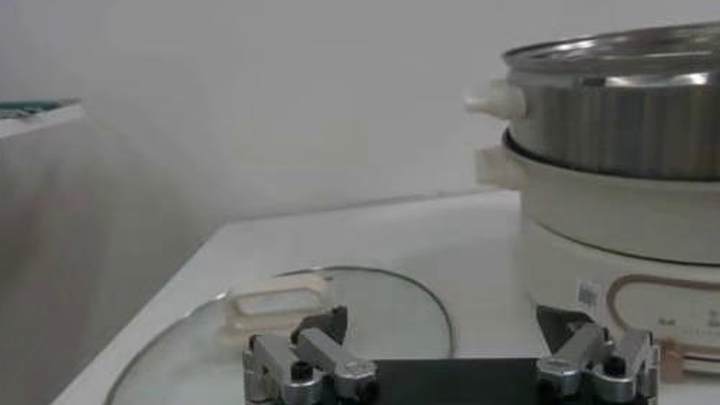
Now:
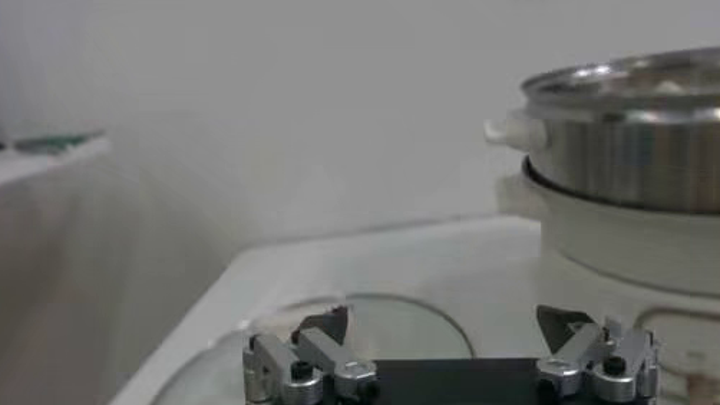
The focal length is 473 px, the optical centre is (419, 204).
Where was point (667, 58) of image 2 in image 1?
[647, 34]
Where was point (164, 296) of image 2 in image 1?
[142, 270]
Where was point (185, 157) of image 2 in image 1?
[163, 127]
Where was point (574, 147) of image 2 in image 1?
[553, 114]
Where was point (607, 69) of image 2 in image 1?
[589, 44]
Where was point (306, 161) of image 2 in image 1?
[287, 134]
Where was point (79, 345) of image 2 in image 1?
[55, 319]
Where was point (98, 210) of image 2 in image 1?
[73, 181]
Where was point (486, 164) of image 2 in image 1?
[470, 140]
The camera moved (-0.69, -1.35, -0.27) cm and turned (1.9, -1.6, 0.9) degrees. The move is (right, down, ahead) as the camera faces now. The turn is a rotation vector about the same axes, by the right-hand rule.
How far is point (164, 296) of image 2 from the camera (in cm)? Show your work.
Match in image 1: (142, 270)
Lens distortion: small
Corrected for the turn = (142, 270) rotated by (-1.9, 1.6, -0.9) degrees = (159, 289)
Shift in y = 289 - 296 = -7 px, too small to triangulate
Estimated depth ≈ 78.5 cm
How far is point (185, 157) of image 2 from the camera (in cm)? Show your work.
Match in image 1: (163, 127)
Lens distortion: small
Corrected for the turn = (163, 127) rotated by (-1.9, 1.6, -0.9) degrees = (180, 148)
Shift in y = 148 - 157 = -9 px, too small to triangulate
Estimated depth ≈ 71.2 cm
